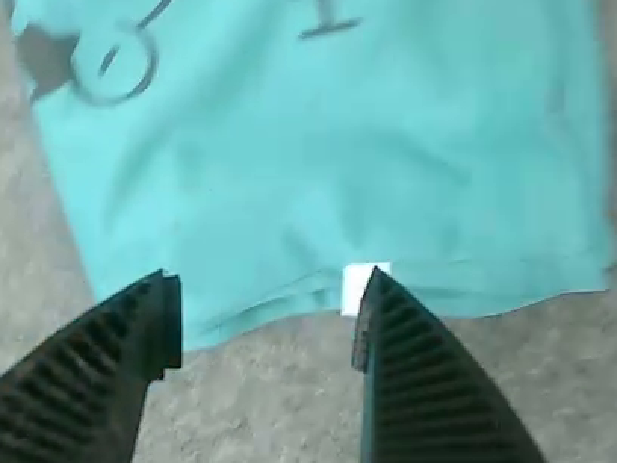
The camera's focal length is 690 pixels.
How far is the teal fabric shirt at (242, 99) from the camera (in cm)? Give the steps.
True size ≈ 16.7 cm
Edge pixels: (37, 124), (599, 58)
Size in pixels = √((599 − 37)² + (124 − 58)²) = 566 px
Depth = focal length × true size / size in pixels = 690 × 16.7 / 566 = 20.4 cm
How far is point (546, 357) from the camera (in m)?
0.247
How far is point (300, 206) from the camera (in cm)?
21.1
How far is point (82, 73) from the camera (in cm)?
21.0
